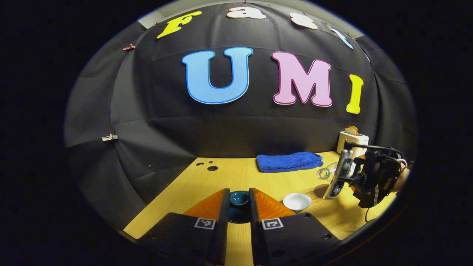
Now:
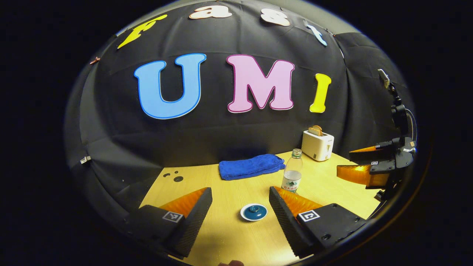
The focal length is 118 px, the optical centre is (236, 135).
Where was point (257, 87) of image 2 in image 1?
[299, 82]
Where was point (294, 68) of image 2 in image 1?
[330, 68]
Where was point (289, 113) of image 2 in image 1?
[328, 110]
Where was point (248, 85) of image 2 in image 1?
[292, 80]
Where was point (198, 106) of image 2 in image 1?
[245, 95]
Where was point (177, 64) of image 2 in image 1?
[226, 55]
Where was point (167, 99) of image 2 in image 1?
[216, 85]
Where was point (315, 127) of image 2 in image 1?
[351, 127]
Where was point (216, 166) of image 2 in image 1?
[253, 159]
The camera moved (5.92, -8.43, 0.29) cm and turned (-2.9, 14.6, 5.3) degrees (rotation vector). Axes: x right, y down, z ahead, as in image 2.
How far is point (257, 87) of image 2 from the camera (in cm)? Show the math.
Match in image 1: (299, 82)
Lens distortion: too large to triangulate
Depth by eye ≈ 50.0 cm
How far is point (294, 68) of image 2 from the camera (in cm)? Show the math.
Match in image 1: (330, 68)
Lens distortion: too large to triangulate
Depth by eye ≈ 47.9 cm
